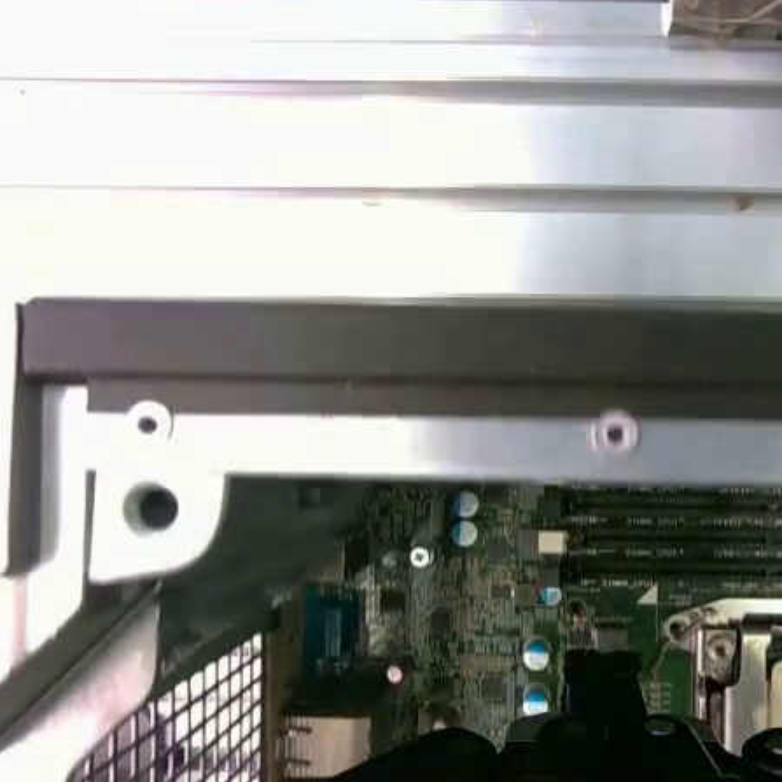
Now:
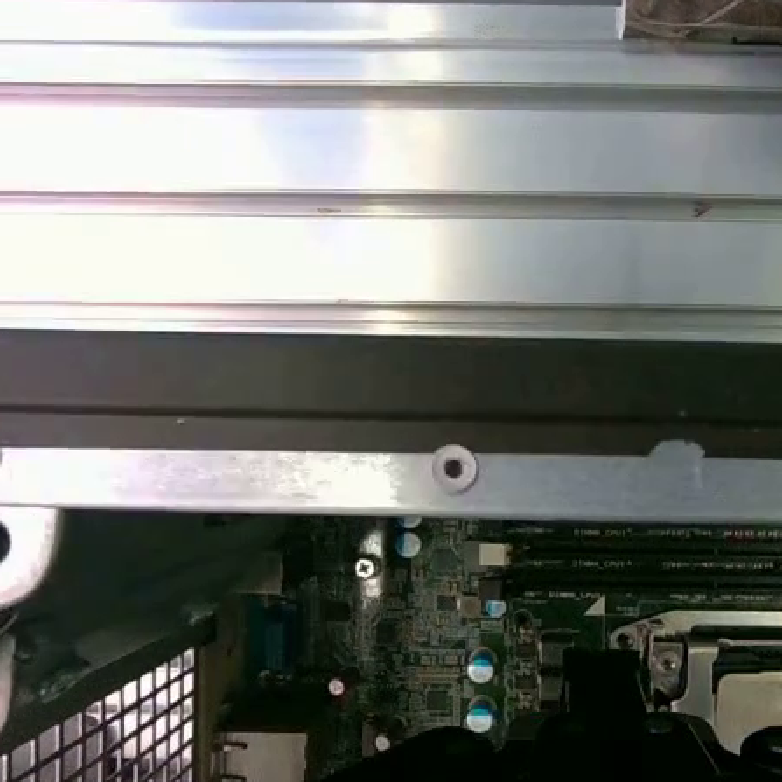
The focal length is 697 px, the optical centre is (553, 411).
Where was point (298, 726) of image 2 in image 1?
[360, 711]
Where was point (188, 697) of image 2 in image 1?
[256, 682]
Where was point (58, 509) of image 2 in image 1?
[226, 476]
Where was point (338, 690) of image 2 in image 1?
[396, 676]
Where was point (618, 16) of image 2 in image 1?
[664, 12]
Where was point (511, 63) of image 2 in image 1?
[558, 59]
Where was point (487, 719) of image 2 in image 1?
[542, 705]
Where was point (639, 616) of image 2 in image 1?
[691, 604]
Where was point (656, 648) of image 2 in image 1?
[709, 635]
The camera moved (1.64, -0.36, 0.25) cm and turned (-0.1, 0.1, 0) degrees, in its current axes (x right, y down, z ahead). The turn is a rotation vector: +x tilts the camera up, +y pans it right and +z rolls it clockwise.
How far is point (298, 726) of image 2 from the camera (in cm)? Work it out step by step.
Same point in image 1: (360, 711)
Lens distortion: small
Without the rotation = (360, 711) rotated by (0.1, -0.1, 0) degrees = (359, 710)
Disparity in x = 359 - 298 = 61 px
Pixels from centre = 359 - 553 = -194 px
Depth = (focal length × move right - pixels from centre × move ahead) / disparity = (697 × 1.64 - (-194) × 0.25) / 61 = (1143.08 - (-48.5)) / 61 = 1191.58 / 61 = 19.5 cm
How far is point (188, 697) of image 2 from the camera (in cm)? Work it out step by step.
Same point in image 1: (256, 682)
Lens distortion: small
Without the rotation = (256, 682) rotated by (0.1, -0.1, 0) degrees = (255, 681)
Disparity in x = 255 - 188 = 67 px
Pixels from centre = 255 - 553 = -298 px
Depth = (focal length × move right - pixels from centre × move ahead) / disparity = (697 × 1.64 - (-298) × 0.25) / 67 = (1143.08 - (-74.5)) / 67 = 1217.58 / 67 = 18.2 cm
